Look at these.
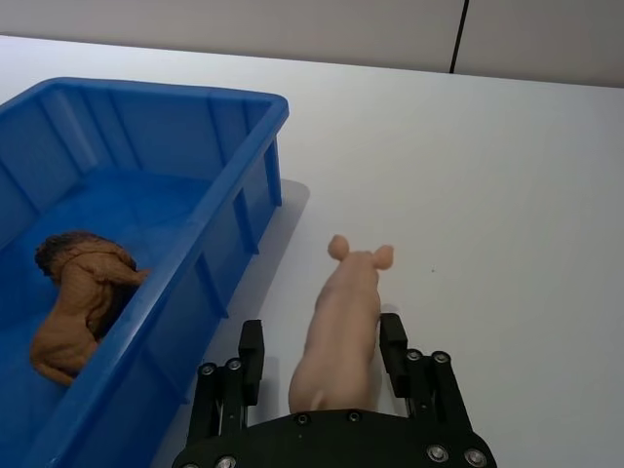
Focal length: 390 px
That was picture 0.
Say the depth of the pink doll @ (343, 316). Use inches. 5.9
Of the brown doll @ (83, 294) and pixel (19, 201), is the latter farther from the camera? Yes.
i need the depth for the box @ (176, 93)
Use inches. 9.7
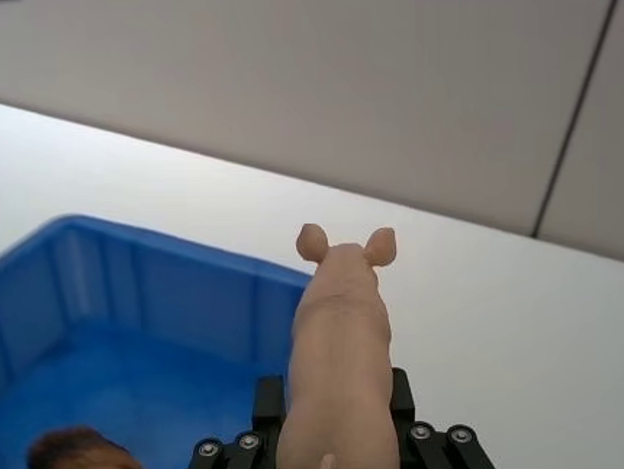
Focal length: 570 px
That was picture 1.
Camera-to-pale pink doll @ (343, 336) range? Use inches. 5.9
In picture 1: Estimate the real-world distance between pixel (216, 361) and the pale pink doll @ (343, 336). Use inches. 8.1
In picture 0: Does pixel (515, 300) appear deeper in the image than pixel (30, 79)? No.
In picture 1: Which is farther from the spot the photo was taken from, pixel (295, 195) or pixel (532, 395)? pixel (295, 195)
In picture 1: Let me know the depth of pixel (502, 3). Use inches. 16.8
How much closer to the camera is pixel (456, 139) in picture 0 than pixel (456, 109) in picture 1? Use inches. 6.0
